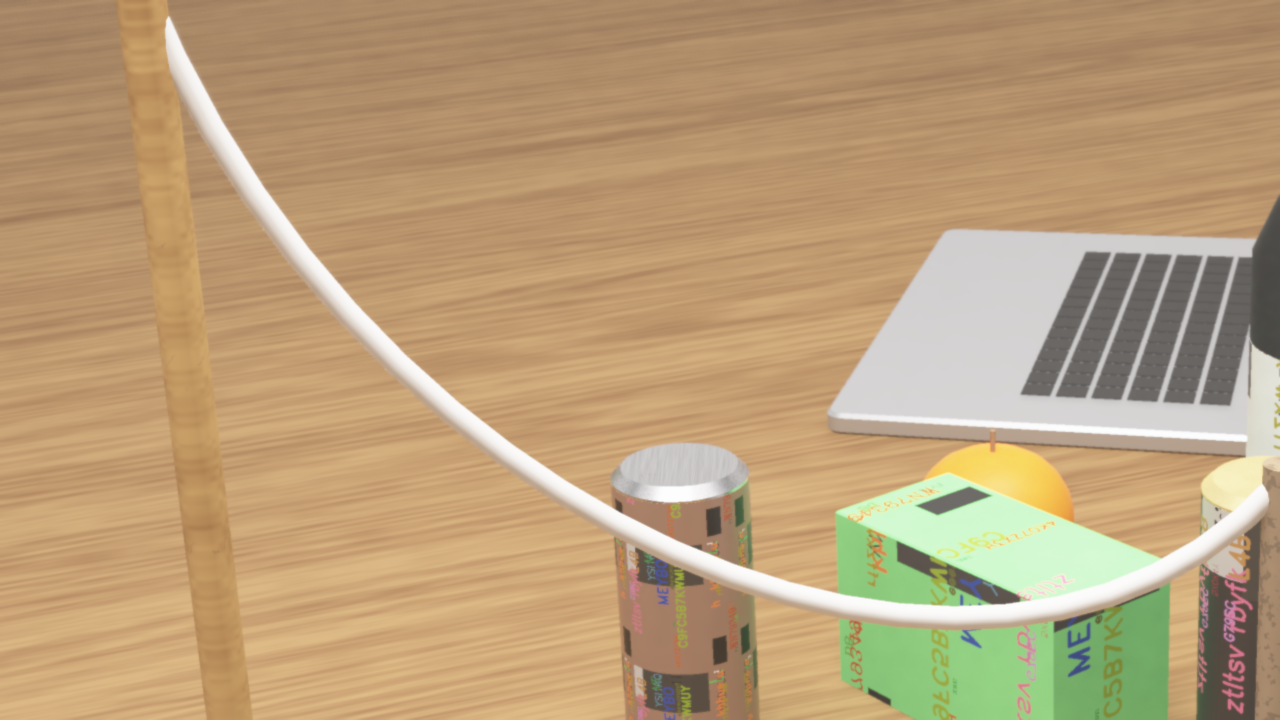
**Question:** depth check: pixel [100, 417] vs the box near [996, 564], which is farther
**Answer:** pixel [100, 417]

**Question:** How far away from the viewer does pixel [1232, 446] sit? A rough figure will do.
**Answer:** about 1.3m

**Question:** From the camera, how far is the laptop near [1064, 345]? A rough figure will do.
**Answer:** about 1.4m

**Question:** Of pixel [650, 558] and pixel [1209, 448], which one is farther from the camera?
**Answer:** pixel [1209, 448]

**Question:** What depth does the camera see pixel [1237, 339] at? A rough figure will do.
**Answer:** about 1.4m

**Question:** Identify the one closer to the camera: pixel [1185, 494] or pixel [1260, 458].
**Answer:** pixel [1260, 458]

**Question:** If you measured straight from the box near [996, 564] to the laptop near [1064, 345] with a ruler, what would you get? A rough figure will do.
**Answer:** about 0.5m

